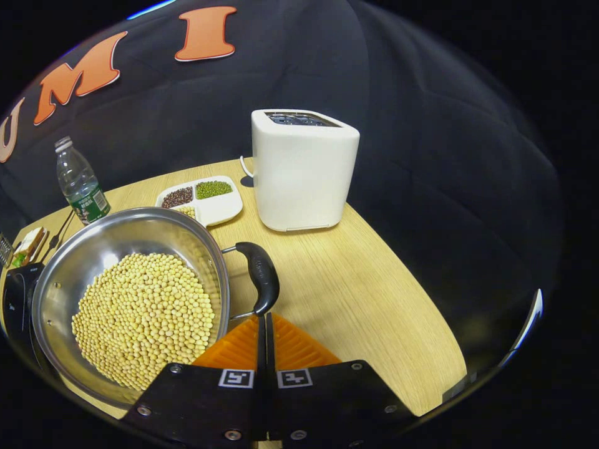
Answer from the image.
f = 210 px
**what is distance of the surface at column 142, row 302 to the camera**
about 15.8 cm

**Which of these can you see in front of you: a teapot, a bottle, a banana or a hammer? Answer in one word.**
Bottle

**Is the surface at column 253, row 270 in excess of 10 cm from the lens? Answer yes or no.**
yes

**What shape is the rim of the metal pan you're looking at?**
The rim of the metal pan is round.

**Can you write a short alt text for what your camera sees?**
A gripper over a wooden table with a metal pan of pale yellow beans, a white appliance, a bottle and a divided dish in front of a dark cloth.

